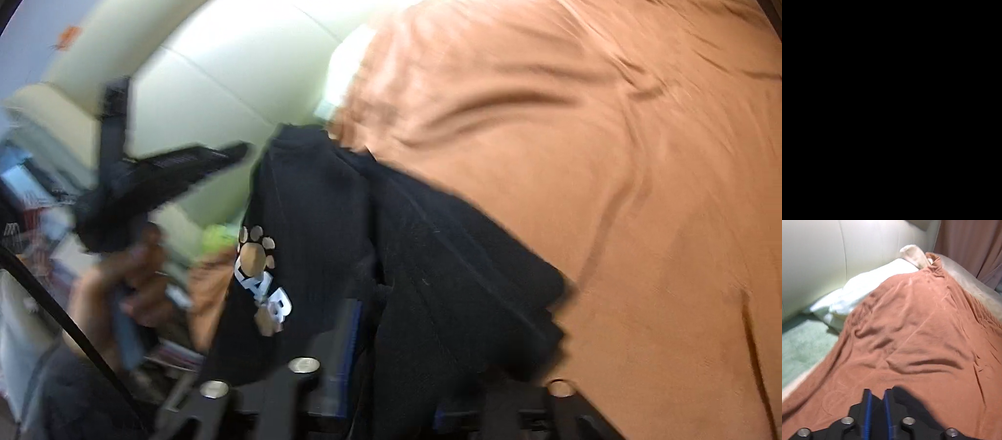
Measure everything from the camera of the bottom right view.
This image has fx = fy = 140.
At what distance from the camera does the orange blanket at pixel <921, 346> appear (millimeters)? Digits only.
319
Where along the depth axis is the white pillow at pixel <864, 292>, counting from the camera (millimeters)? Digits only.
328
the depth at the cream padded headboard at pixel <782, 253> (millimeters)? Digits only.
200
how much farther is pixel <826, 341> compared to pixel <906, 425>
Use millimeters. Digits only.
259
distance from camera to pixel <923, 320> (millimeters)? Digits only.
341
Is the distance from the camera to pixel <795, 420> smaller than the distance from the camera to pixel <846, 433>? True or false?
false
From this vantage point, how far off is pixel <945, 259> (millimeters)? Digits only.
923
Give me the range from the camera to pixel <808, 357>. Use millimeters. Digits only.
276
